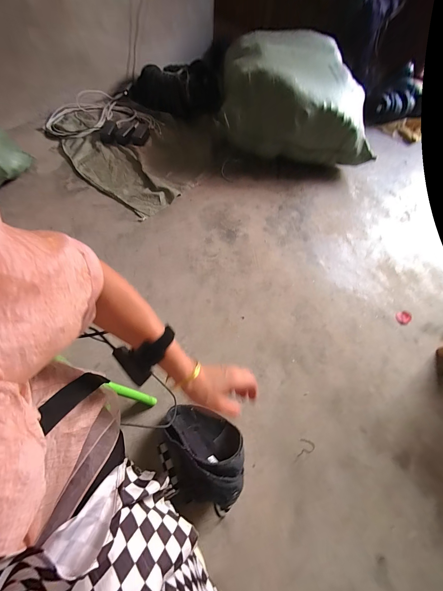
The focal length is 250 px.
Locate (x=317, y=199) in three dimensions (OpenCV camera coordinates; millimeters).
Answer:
(470, -467, 1220)

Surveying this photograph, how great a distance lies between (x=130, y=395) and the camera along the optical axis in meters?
0.665

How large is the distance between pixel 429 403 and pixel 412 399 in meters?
0.056

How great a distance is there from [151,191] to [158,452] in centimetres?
105.6

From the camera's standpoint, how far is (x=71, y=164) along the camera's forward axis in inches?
50.68

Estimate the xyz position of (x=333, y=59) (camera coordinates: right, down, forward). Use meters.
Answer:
(0.507, -1.073, 1.140)

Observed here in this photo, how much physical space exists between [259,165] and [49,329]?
1.350 meters

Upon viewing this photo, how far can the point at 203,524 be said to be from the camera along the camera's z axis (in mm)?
629

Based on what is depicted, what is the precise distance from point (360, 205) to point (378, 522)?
3.943 ft

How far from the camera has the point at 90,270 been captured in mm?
298

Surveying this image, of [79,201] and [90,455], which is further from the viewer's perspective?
[79,201]

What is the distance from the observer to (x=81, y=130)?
1423 mm

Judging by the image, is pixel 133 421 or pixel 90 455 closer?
pixel 90 455

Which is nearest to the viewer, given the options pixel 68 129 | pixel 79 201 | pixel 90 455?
pixel 90 455

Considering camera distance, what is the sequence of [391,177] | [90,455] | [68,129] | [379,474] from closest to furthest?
[90,455], [379,474], [391,177], [68,129]

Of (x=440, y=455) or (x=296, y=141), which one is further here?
(x=296, y=141)

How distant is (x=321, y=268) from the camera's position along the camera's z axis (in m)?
1.032

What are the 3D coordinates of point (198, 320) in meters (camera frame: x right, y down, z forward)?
(-0.081, 0.090, 0.899)

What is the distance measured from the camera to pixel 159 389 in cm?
76.9

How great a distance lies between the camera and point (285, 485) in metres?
0.682

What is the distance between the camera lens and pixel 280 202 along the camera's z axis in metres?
1.181

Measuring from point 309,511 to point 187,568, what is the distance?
0.422 metres

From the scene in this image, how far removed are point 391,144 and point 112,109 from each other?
1701 mm
